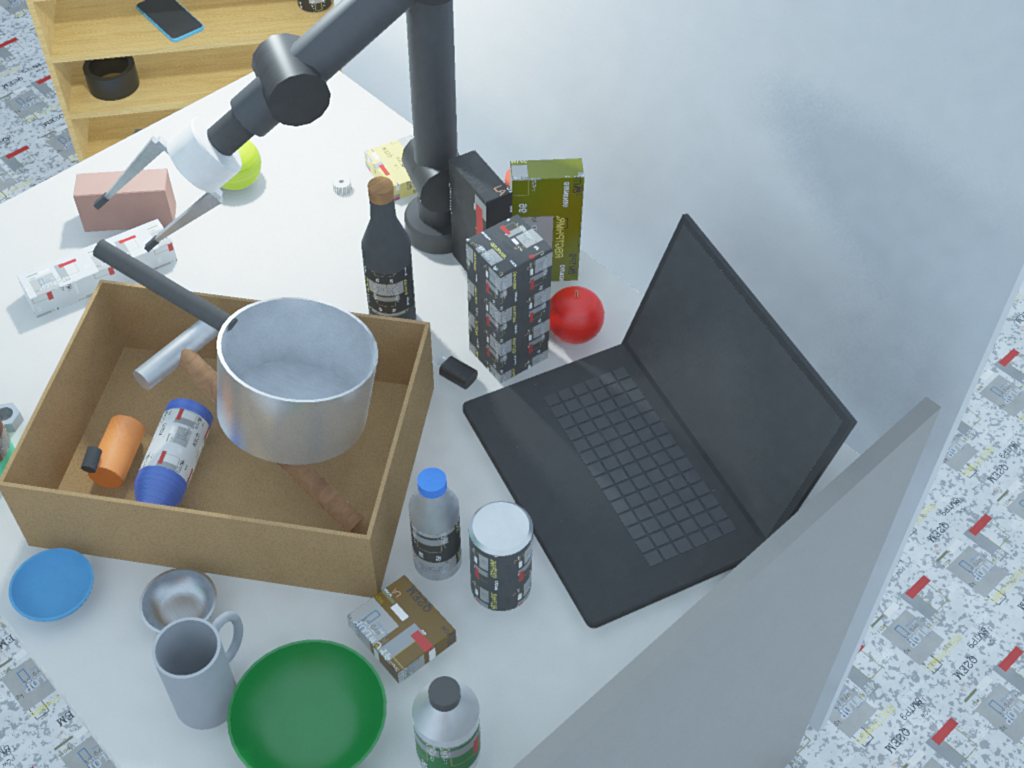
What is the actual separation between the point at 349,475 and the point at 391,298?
23.0 centimetres

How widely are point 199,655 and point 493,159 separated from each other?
0.91 metres

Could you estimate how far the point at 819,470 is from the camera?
1376mm

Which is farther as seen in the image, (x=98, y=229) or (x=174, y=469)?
(x=98, y=229)

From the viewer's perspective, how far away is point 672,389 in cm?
157.2

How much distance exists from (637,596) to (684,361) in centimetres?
29.2

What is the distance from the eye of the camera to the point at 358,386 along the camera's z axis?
1379 mm

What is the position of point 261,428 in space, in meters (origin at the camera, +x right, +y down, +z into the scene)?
(-0.262, 0.047, 1.378)

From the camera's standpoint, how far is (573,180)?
159.6cm

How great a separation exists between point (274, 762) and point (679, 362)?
25.20 inches

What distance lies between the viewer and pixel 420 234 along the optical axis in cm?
173.9

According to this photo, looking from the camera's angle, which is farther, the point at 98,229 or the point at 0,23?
the point at 0,23

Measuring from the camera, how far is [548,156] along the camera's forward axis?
1841 mm

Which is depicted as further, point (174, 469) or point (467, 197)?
point (467, 197)

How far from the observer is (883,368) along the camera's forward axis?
1555 mm

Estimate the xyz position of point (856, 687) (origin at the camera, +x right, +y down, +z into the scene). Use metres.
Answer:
(0.580, 0.511, 2.218)

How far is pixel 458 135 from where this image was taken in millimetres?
1992
